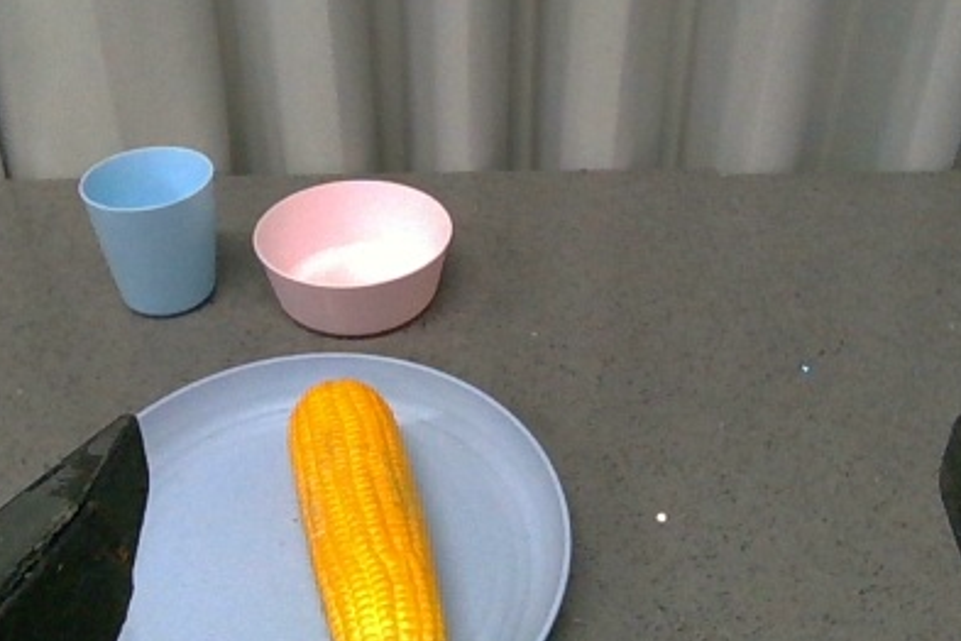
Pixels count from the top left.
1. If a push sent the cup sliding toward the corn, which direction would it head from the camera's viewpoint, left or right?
Right
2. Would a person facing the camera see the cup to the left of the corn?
No
